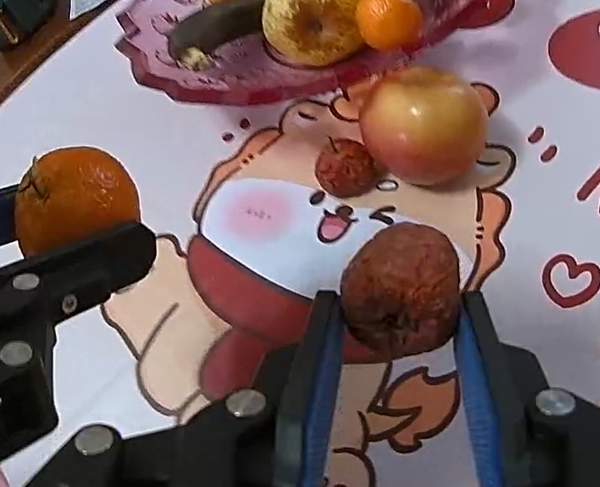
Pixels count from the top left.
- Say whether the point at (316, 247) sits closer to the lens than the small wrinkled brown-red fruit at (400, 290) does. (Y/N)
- N
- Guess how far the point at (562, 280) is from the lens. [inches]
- 9.0 inches
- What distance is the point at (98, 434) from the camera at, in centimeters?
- 7.8 centimeters
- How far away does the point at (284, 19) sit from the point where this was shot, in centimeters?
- 28.8 centimeters
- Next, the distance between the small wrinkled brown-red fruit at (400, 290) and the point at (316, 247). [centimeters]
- 17.4 centimeters
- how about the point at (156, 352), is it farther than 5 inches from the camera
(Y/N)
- Y
